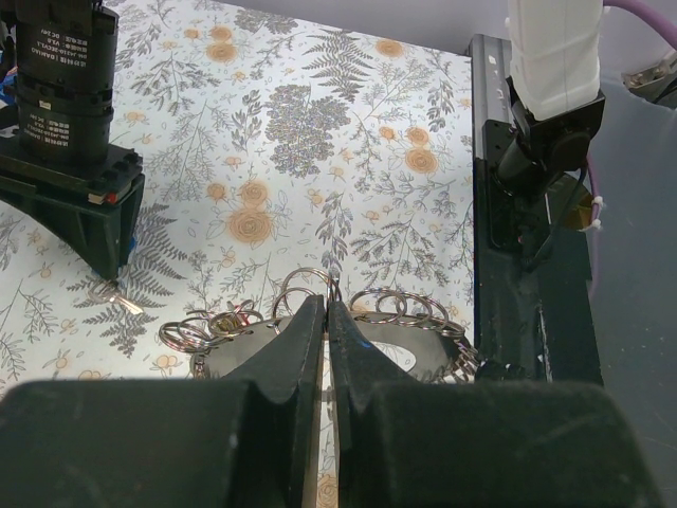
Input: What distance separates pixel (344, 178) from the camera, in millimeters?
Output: 469 millimeters.
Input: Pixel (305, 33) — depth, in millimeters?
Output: 595 millimeters.
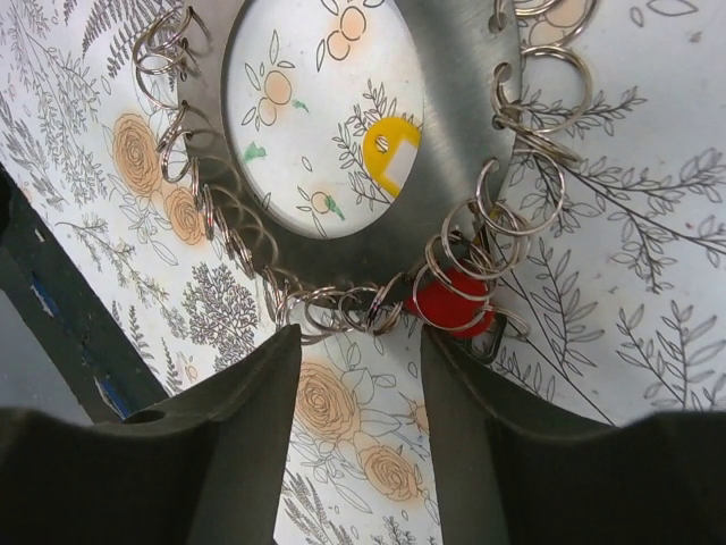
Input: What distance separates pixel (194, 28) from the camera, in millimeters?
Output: 171 millimeters.
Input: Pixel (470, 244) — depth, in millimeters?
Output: 129 millimeters.
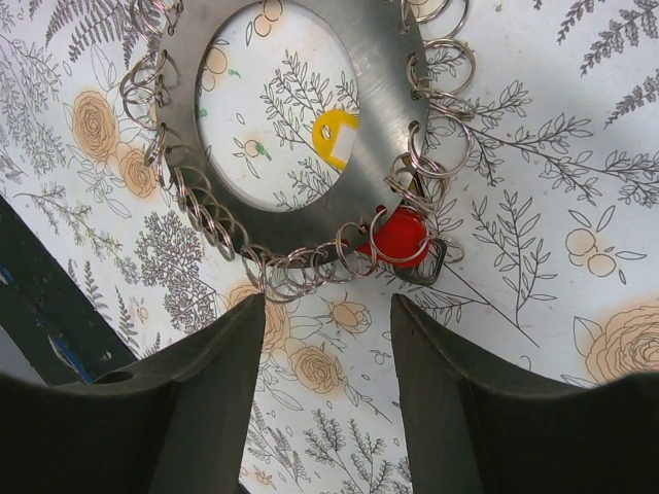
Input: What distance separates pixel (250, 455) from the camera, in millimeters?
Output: 250 millimeters.
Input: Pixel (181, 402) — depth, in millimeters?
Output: 67 millimeters.
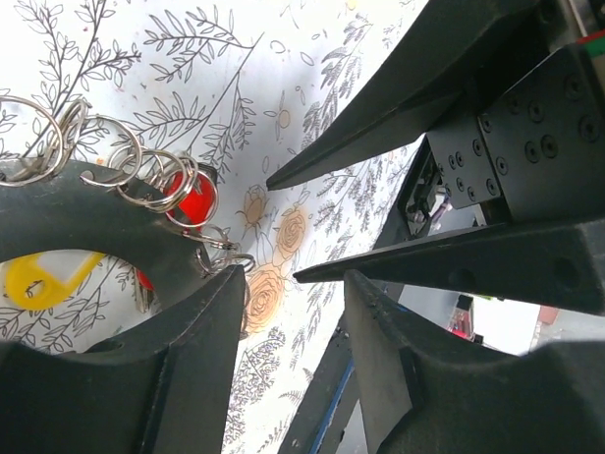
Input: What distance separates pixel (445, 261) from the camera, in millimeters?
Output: 125 millimeters.
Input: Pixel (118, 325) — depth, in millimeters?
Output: 142 millimeters.
